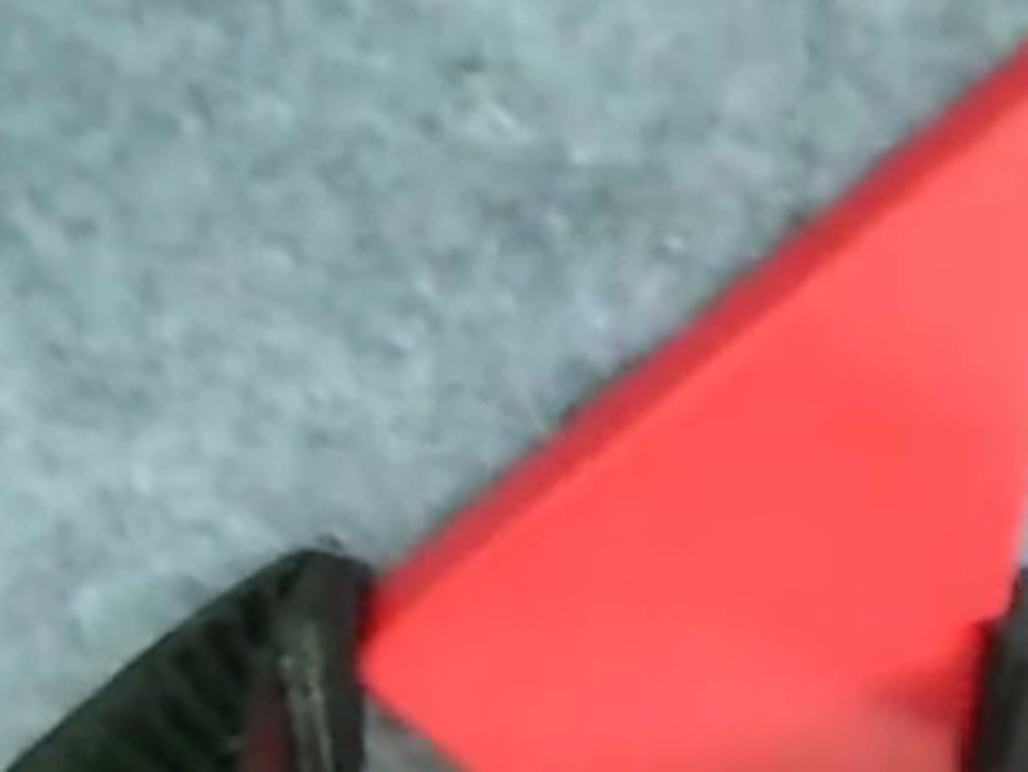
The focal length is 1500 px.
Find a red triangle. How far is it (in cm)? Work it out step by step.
Position in the image: (696, 630)
Edge pixels: (516, 468), (1011, 569)
Apparent span = √((1011 − 516)² + (569 − 468)²) = 505 px
True span ≈ 3.8 cm
Depth = focal length × true span ÷ apparent span = 1500 × 3.8 ÷ 505 = 11.3 cm
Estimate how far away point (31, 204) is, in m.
0.108
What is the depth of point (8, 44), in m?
0.104
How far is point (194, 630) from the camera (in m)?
0.104
